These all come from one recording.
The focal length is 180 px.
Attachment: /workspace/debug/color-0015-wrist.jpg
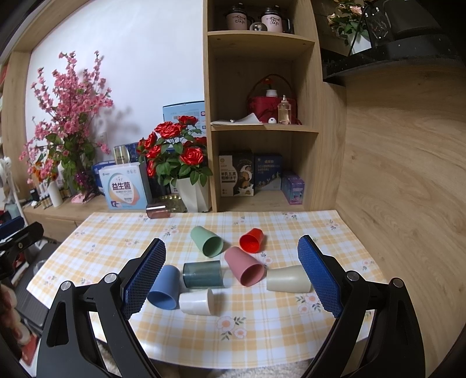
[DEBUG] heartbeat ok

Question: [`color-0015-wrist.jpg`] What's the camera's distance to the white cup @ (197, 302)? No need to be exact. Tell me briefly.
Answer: That's 316 millimeters.

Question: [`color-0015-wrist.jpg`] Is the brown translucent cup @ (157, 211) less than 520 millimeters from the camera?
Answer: no

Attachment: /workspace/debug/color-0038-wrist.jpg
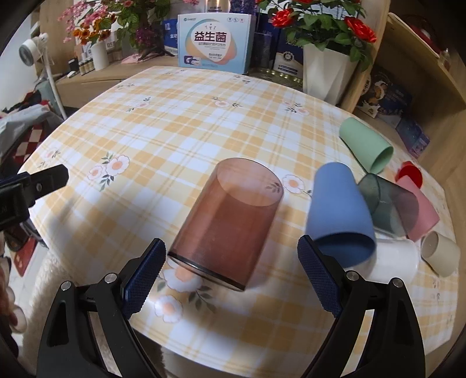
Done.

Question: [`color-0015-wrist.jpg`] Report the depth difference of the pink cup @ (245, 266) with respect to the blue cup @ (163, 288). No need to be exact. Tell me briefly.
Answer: Looks like 63 millimeters.

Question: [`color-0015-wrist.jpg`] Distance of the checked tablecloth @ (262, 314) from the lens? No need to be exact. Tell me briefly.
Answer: I'd estimate 332 millimeters.

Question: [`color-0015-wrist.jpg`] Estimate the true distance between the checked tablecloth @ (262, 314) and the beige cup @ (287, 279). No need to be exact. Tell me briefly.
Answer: 100 millimeters or so.

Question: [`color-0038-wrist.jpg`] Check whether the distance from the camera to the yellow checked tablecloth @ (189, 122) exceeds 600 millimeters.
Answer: no

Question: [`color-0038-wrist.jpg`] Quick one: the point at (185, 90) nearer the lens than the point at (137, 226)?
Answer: no

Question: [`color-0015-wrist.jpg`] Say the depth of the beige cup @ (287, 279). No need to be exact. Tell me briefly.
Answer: I'd say 361 millimeters.

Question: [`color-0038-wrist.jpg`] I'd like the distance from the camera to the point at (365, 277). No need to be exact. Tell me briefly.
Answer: Somewhere near 151 millimeters.

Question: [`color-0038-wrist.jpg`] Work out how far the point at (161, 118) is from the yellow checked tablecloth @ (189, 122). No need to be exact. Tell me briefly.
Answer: It comes to 57 millimeters.

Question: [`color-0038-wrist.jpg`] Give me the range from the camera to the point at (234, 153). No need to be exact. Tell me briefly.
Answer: 244 millimeters.

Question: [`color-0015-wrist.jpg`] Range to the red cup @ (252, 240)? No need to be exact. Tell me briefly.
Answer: It's about 551 millimeters away.

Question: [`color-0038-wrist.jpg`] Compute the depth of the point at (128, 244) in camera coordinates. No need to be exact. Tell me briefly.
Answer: I'd say 157 millimeters.

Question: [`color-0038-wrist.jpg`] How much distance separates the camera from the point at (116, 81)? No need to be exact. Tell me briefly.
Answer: The camera is 587 millimeters from the point at (116, 81).

